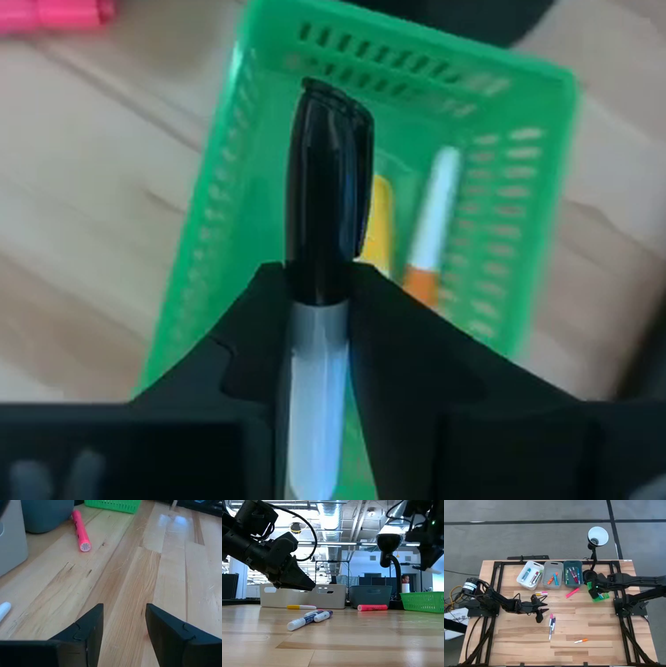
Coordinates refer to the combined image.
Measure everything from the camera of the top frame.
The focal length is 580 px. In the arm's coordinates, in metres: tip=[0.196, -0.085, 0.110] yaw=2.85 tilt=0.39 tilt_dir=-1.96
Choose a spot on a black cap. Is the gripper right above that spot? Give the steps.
Black cap: pixel (318, 191)
Where the gripper would land: (319, 283)
Offset right in the image ≈ -0.003 m
Offset up in the image ≈ 0.017 m
Image right, in the arm's axes = (cos(yaw), sin(yaw)) = (cos(2.85), sin(2.85)) = (-0.958, 0.287)
Image up, in the arm's axes = (-sin(yaw), cos(yaw)) = (-0.287, -0.958)
Move = offset right · image right + offset up · image up = -0.003 · (-0.958, 0.287) + 0.017 · (-0.287, -0.958) = (-0.002, -0.017) m
New position = tip + move = (0.196, -0.085) + (-0.002, -0.017) = (0.194, -0.102) m
Distance to move = √((-0.002)² + (-0.017)²) = 0.017 m
Lined up (within 0.02 m)? 0.017 < 0.02, so yes
